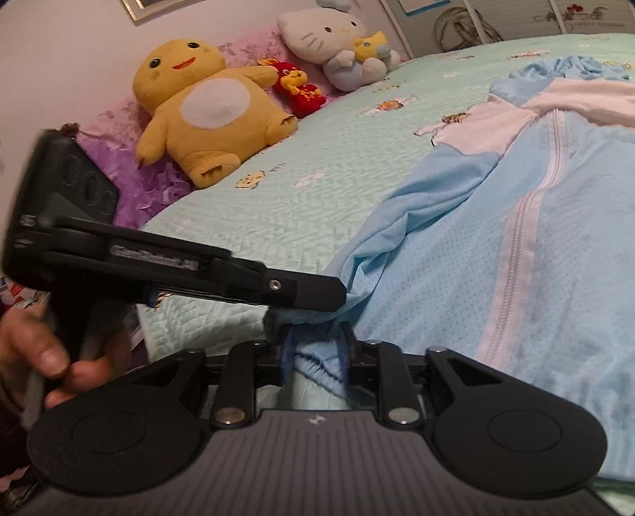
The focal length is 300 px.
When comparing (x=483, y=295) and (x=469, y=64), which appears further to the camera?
(x=469, y=64)

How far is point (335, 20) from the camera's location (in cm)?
107.0

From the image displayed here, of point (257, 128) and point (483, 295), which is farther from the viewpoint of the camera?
point (257, 128)

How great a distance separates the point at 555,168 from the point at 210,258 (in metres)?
0.224

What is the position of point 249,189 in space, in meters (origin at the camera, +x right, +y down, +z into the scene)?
(-0.138, -0.139, 0.562)

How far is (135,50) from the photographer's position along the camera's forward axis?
887mm

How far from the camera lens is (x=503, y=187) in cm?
16.7

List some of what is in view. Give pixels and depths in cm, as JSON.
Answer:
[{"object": "yellow plush toy", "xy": [206, 99], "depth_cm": 77.0}, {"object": "small red plush", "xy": [298, 85], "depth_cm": 109.1}, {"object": "white cat plush", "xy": [329, 31], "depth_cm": 105.3}, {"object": "purple pillow", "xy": [131, 167], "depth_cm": 78.8}]

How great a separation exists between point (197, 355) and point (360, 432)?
5.3 centimetres

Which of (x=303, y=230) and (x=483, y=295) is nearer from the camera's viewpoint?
(x=483, y=295)

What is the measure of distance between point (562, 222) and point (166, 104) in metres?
1.014

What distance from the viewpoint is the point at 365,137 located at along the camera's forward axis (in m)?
0.454

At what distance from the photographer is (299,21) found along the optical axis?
1.030 m

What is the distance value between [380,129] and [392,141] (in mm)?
85

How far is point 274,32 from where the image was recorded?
112.6 cm

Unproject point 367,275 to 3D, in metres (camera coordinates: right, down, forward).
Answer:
(0.027, 0.009, 0.167)

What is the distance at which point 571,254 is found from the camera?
0.330 ft

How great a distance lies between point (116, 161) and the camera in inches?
30.57
